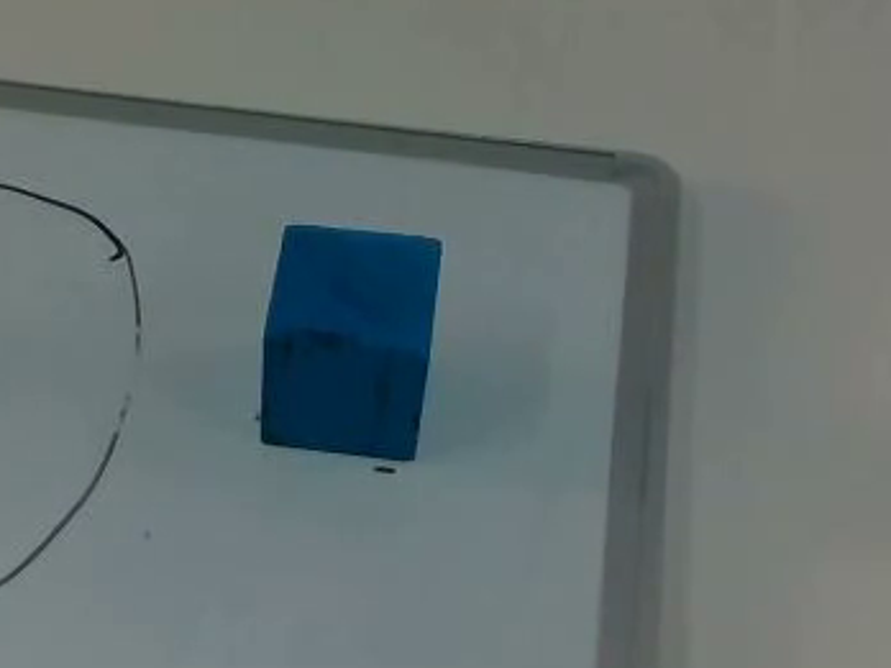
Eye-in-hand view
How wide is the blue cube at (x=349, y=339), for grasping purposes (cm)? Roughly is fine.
5 centimeters

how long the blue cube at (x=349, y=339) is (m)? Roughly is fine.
0.07 meters

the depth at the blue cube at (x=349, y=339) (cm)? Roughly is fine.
45 centimeters

